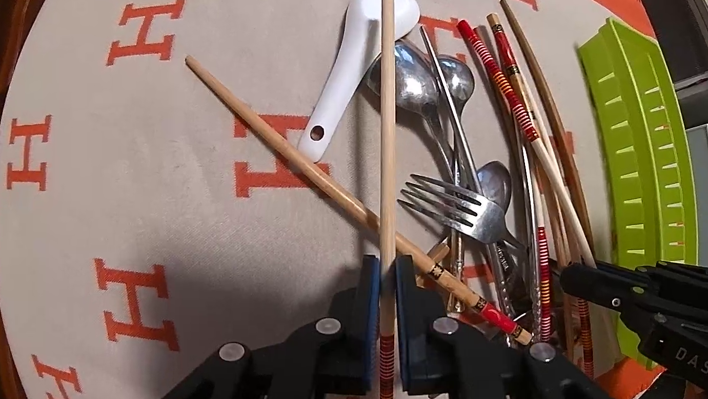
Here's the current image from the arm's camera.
What distance is there between the white ceramic spoon at <360, 46> and the fork at <460, 208>? Answer in centimeters. No need to be exact. Number only. 10
Roughly how long would you say the fork at <460, 208> is? Answer in centimeters. No need to be exact. Number only. 6
Is the fork at <460, 208>'s width under 4 cm? Yes.
Order the fork at <460, 208> and the lime-green tray at <640, 122> by distance to the camera: which is closest? fork
